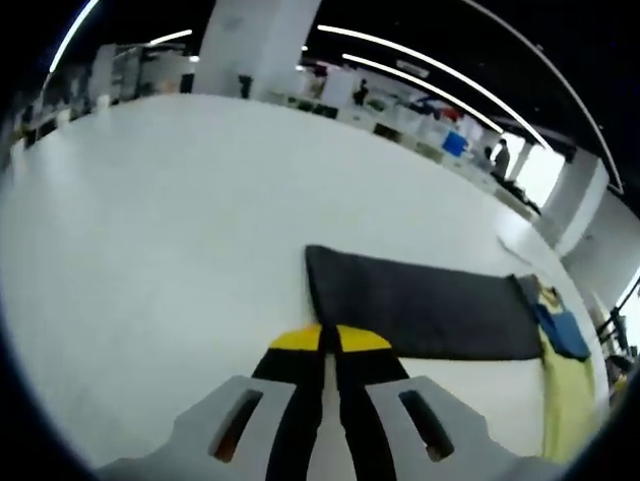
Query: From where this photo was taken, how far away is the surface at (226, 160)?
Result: 28.2 centimetres
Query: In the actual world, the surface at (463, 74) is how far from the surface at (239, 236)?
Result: 550.8 centimetres
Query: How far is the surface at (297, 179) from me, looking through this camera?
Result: 28.6 centimetres
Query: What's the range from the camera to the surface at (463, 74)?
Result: 284.5 centimetres
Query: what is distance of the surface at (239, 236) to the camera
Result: 17.5 centimetres
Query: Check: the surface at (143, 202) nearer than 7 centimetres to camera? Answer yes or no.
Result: No
